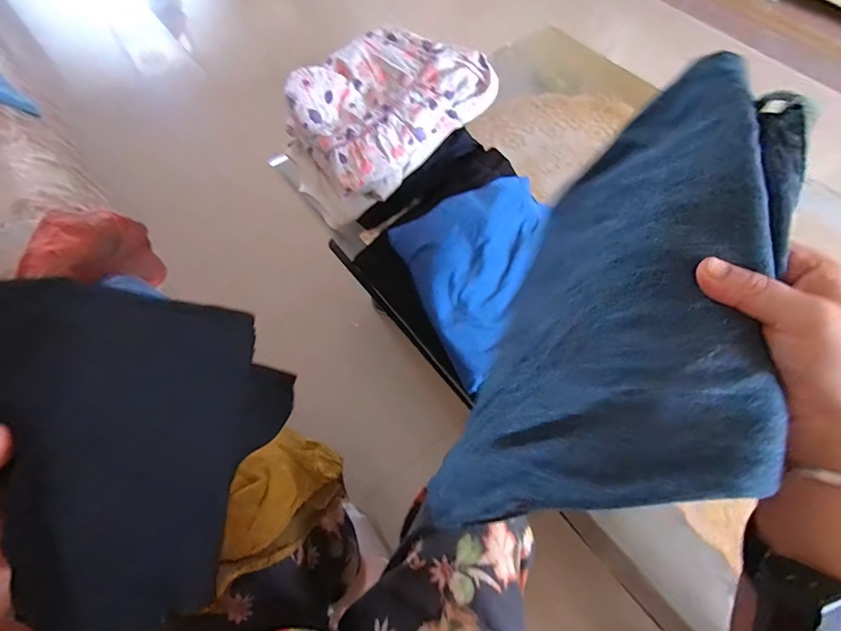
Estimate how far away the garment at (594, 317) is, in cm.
30.7
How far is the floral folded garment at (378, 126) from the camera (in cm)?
66.3
